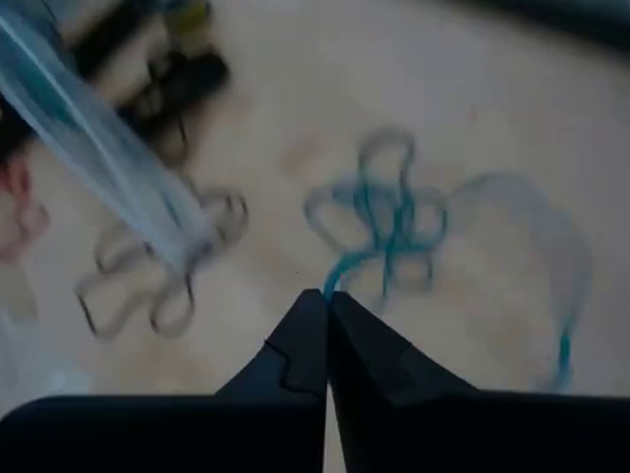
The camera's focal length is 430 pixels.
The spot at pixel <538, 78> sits 32.8 cm from the camera.
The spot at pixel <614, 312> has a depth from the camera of 25.1 cm.
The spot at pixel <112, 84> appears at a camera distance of 51.5 cm.
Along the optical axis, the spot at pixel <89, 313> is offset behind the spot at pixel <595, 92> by 6.6 cm.
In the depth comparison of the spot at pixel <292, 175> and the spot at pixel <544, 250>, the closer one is the spot at pixel <544, 250>.
